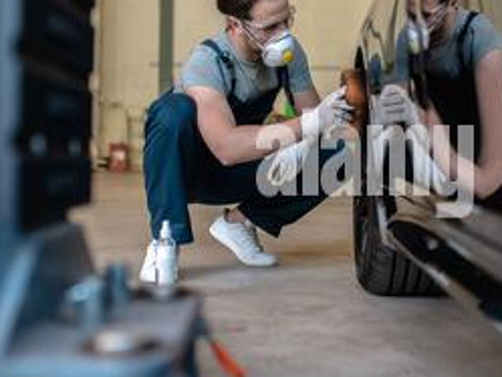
distance from the crouching man near (232, 123) to the white sneaker near (242, 242)?
A) 1.87 m B) 0.95 m C) 0.48 m D) 0.24 m
C
which one is more distant the white sneaker near (242, 242) or the spot at (117, 291)
A) the white sneaker near (242, 242) B) the spot at (117, 291)
A
What's the camera's distance to the white bottle?
A) 3.83 m B) 7.70 m
A
1.2 m — is the spot at (115, 373) closer than that to the camera?
A) No B) Yes
A
Please tell me the depth of the spot at (466, 11) as seen from the camera.
A) 1.57 m B) 2.77 m
B
Which is the more faraway one, the crouching man or the spot at (11, 265)?
A) the crouching man B) the spot at (11, 265)
A
Checking: how far is the spot at (115, 373) from the white bottle near (166, 257)?
A) 1.22 m B) 1.89 m
B
